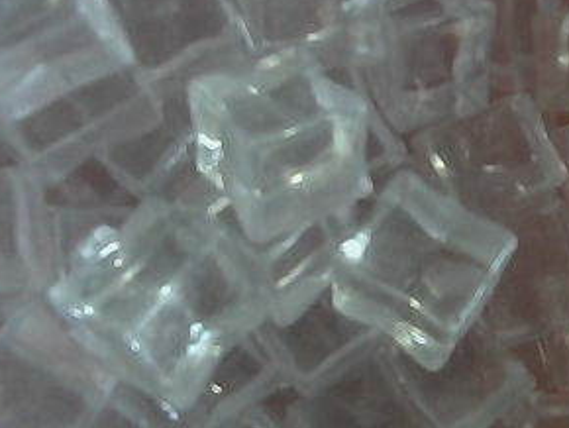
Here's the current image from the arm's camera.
farther from lens, the spot at (469, 85) or the spot at (244, 167) = the spot at (469, 85)
Distance (the spot at (228, 407), the spot at (452, 75)) = 0.07 m
the spot at (87, 193) → the spot at (469, 85) length = 0.07 m
